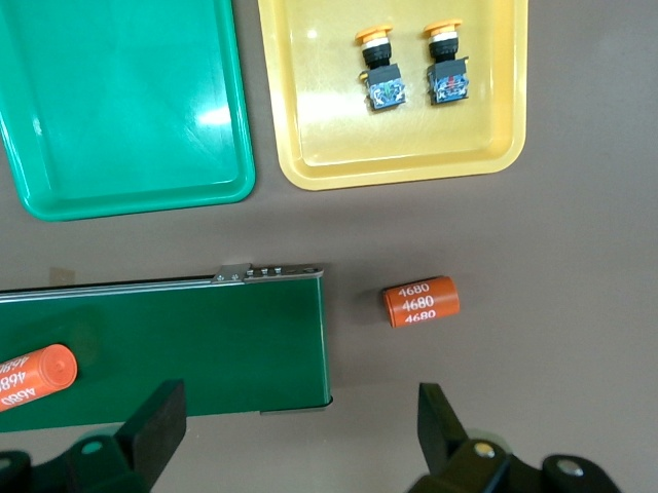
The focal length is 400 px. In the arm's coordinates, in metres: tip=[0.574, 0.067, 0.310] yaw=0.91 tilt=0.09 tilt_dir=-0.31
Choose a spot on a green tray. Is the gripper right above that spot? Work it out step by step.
Green tray: pixel (124, 115)
Where the gripper would land: (311, 247)
Gap right in the picture ≈ -0.199 m
Gap up in the picture ≈ 0.149 m
Picture right, in the arm's axes = (cos(yaw), sin(yaw)) = (cos(0.91), sin(0.91)) = (0.614, 0.790)
Picture up, in the arm's axes = (-sin(yaw), cos(yaw)) = (-0.790, 0.614)
Move = gap right × picture right + gap up × picture up = -0.199 × (0.614, 0.790) + 0.149 × (-0.790, 0.614) = (-0.240, -0.066) m
Target = tip + move = (0.574, 0.067) + (-0.240, -0.066) = (0.334, 0.001) m
Length of the move = √((-0.240)² + (-0.066)²) = 0.249 m
Lined up (within 0.02 m)? 0.249 ≥ 0.02, so no
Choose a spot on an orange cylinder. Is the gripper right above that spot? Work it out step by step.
Orange cylinder: pixel (31, 377)
Where the gripper would land: (311, 247)
Gap right in the picture ≈ -0.251 m
Gap up in the picture ≈ -0.090 m
Picture right, in the arm's axes = (cos(yaw), sin(yaw)) = (cos(0.91), sin(0.91)) = (0.614, 0.790)
Picture up, in the arm's axes = (-sin(yaw), cos(yaw)) = (-0.790, 0.614)
Move = gap right × picture right + gap up × picture up = -0.251 × (0.614, 0.790) + (-0.090) × (-0.790, 0.614) = (-0.083, -0.254) m
Target = tip + move = (0.574, 0.067) + (-0.083, -0.254) = (0.491, -0.187) m
Length of the move = √((-0.083)² + (-0.254)²) = 0.267 m
Lined up (within 0.02 m)? 0.267 ≥ 0.02, so no
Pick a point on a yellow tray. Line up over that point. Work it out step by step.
Yellow tray: pixel (336, 144)
Where the gripper would land: (311, 247)
Gap right in the picture ≈ 0.030 m
Gap up in the picture ≈ 0.117 m
Picture right, in the arm's axes = (cos(yaw), sin(yaw)) = (cos(0.91), sin(0.91)) = (0.614, 0.790)
Picture up, in the arm's axes = (-sin(yaw), cos(yaw)) = (-0.790, 0.614)
Move = gap right × picture right + gap up × picture up = 0.030 × (0.614, 0.790) + 0.117 × (-0.790, 0.614) = (-0.074, 0.096) m
Target = tip + move = (0.574, 0.067) + (-0.074, 0.096) = (0.500, 0.163) m
Length of the move = √((-0.074)² + 0.096²) = 0.121 m
Lined up to begin with (within 0.02 m)? 0.121 ≥ 0.02, so no
